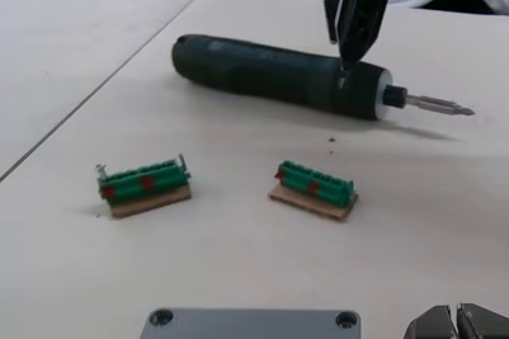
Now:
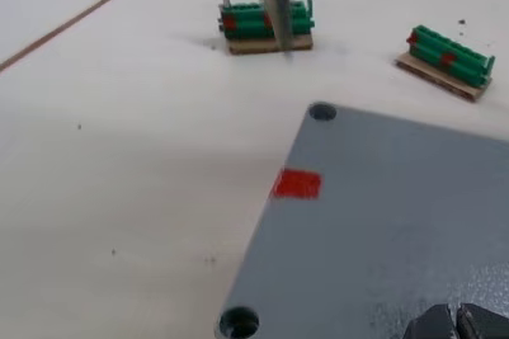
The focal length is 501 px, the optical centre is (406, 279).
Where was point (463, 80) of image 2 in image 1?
[331, 203]
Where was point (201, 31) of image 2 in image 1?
[88, 200]
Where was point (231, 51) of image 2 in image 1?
[114, 216]
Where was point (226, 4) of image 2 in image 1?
[103, 177]
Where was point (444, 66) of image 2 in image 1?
[311, 195]
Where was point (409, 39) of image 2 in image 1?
[277, 175]
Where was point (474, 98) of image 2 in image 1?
[340, 218]
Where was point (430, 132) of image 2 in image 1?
[253, 315]
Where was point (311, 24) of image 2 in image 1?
[187, 176]
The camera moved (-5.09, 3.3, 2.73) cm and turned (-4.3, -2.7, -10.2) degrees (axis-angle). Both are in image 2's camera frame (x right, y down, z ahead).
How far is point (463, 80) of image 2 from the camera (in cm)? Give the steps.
In image 1: (331, 203)
Lens distortion: small
Corrected for the turn = (331, 203) rotated by (4.3, 2.7, 10.2) degrees = (372, 155)
Disparity in x = 372 - 463 = -91 px
Pixels from centre = 372 - 406 = -34 px
Depth = (focal length × move right - pixels from centre × move ahead) / disparity = (501 × (-5.09) - (-34) × 2.73) / (-91) = (-2550.09 - (-92.82)) / (-91) = -2457.27 / (-91) = 27.0 cm
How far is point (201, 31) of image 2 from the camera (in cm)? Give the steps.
In image 1: (88, 200)
Lens distortion: small
Corrected for the turn = (88, 200) rotated by (4.3, 2.7, 10.2) degrees = (136, 111)
Disparity in y = 111 - 31 = 80 px
Pixels from centre = 111 - 279 = -168 px
Depth = (focal length × move down - pixels from centre × move ahead) / disparity = (501 × 3.3 - (-168) × 2.73) / 80 = (1653.3 - (-458.64)) / 80 = 2111.94 / 80 = 26.4 cm
